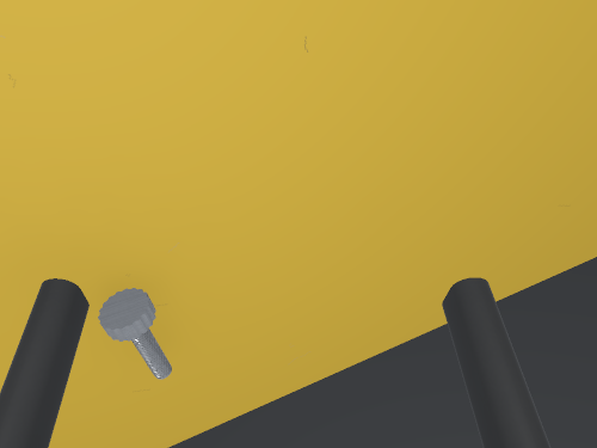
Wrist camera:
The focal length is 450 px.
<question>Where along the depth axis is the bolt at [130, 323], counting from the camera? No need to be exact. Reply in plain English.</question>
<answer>117 mm from the camera.</answer>
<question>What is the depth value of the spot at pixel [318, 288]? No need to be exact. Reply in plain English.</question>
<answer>155 mm, roughly.</answer>
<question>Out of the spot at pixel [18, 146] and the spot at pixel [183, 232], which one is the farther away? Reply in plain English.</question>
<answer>The more distant is the spot at pixel [183, 232].</answer>
